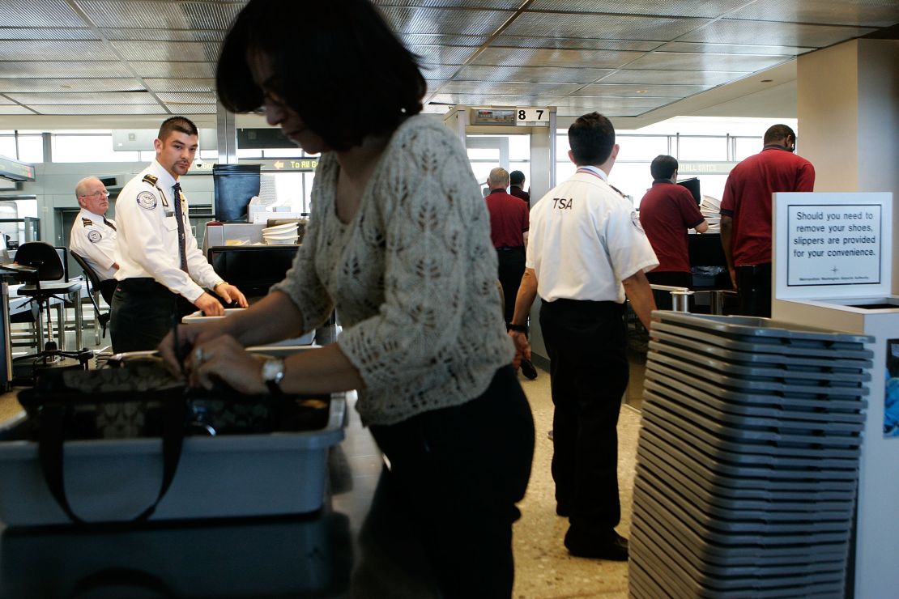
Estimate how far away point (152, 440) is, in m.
0.815
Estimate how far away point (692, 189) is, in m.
6.559
